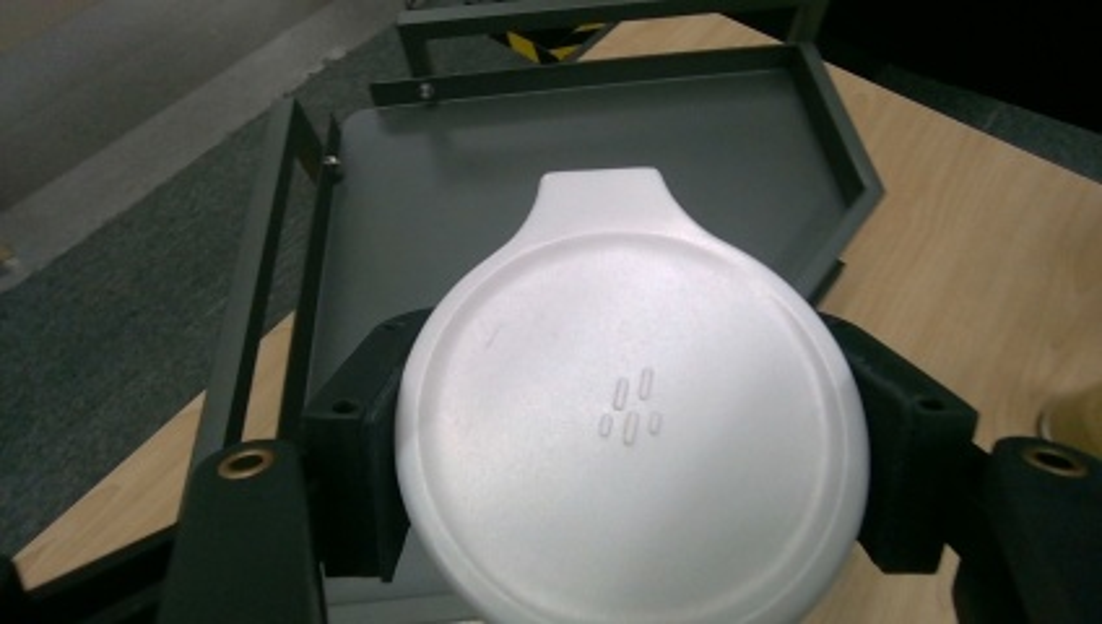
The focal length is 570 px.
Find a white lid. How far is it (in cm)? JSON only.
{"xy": [632, 448], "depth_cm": 7.5}
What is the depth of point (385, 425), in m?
0.076
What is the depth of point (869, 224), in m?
0.545
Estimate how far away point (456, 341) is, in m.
0.083
